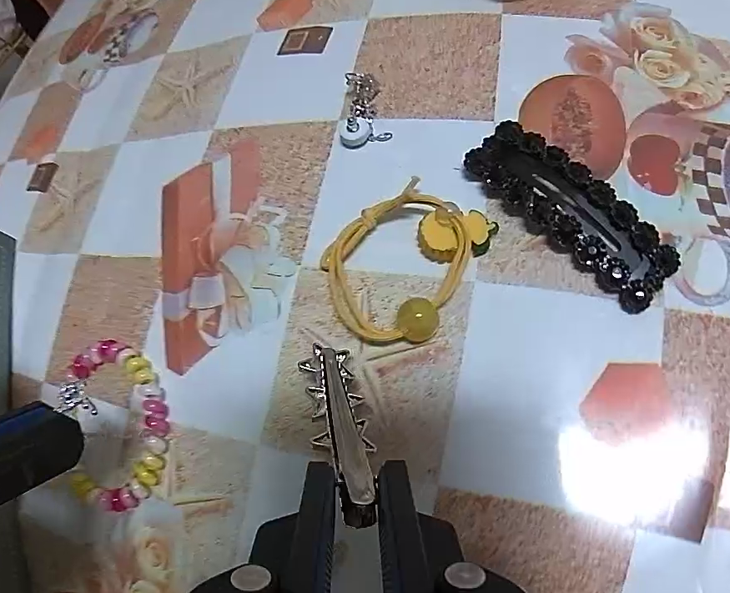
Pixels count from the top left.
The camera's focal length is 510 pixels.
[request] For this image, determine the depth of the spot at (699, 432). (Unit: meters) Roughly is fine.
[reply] 0.13
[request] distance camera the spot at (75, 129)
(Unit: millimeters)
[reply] 273
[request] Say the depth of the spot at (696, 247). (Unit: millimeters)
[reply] 148
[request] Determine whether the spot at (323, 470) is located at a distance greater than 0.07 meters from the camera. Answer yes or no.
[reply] yes
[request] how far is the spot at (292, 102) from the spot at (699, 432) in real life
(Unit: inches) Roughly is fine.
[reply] 8
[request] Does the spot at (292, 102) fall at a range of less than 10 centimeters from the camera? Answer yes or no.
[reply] no
